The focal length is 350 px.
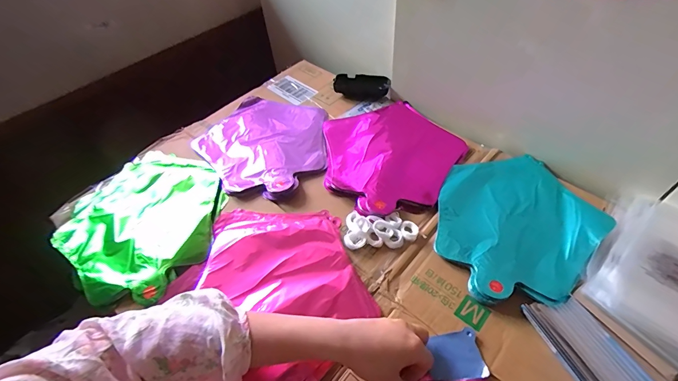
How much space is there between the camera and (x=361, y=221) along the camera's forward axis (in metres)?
0.50

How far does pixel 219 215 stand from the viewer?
539 mm

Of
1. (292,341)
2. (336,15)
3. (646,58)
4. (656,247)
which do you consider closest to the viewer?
(292,341)

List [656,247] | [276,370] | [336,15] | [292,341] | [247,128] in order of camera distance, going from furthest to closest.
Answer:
[336,15] → [247,128] → [656,247] → [276,370] → [292,341]

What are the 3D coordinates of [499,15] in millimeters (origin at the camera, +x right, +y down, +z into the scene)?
(249, -272, 539)

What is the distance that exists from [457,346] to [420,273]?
9.7 centimetres

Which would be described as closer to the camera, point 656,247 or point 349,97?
point 656,247

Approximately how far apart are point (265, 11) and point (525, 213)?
3.374ft

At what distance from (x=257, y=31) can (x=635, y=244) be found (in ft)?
3.00

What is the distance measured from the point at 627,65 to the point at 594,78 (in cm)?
4.1

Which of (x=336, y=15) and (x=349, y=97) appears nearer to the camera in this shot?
(x=349, y=97)

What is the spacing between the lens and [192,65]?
812 millimetres

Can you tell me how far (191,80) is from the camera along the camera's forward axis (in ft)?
2.76

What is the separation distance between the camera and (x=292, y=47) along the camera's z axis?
134.1 cm

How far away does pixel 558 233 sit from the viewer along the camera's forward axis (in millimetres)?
479

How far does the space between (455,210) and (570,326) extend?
19.4 centimetres

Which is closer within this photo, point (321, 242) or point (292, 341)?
point (292, 341)

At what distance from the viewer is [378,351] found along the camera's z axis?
1.096ft

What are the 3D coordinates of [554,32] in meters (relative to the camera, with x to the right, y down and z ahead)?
(0.327, -0.240, 0.528)

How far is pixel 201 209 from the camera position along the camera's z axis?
0.57 m

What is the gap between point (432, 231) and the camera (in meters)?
0.50

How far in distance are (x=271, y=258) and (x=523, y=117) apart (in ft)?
1.58

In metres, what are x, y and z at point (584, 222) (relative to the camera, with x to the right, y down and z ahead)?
(0.340, 0.044, 0.482)
